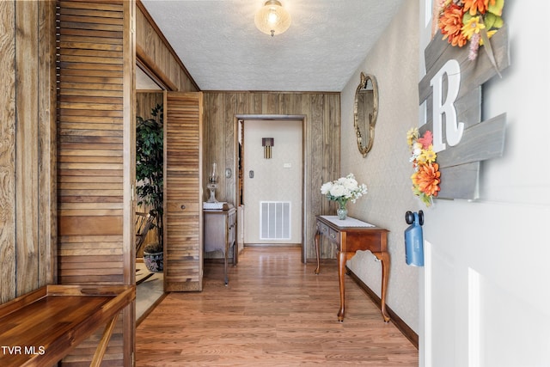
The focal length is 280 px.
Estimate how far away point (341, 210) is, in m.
2.953
